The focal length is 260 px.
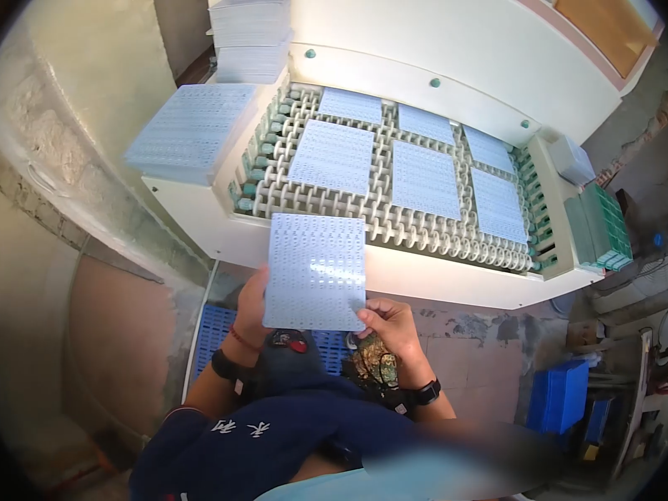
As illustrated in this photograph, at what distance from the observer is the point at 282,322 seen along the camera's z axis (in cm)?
35.6

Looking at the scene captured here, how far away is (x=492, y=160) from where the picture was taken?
1.812 ft

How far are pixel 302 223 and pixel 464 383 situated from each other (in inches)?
56.25

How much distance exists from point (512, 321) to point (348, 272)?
158.5 centimetres

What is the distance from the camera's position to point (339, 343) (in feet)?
4.032

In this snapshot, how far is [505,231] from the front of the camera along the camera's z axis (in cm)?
47.4

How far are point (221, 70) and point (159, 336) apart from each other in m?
1.290

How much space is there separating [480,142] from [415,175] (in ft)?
0.922

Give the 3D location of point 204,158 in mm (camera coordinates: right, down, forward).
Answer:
(-157, -109, 267)

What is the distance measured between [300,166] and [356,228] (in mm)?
166

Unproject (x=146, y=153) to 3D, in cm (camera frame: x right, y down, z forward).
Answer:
(-25.8, -13.0, 26.2)

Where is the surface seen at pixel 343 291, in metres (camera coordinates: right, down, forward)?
(0.014, 0.062, 0.382)

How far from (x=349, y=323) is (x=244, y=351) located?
16.8 centimetres

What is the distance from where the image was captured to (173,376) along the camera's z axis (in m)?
1.079

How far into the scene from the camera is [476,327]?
1341mm

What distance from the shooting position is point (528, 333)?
136.2 centimetres

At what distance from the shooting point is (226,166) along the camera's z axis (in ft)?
1.163

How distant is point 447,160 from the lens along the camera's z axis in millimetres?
523
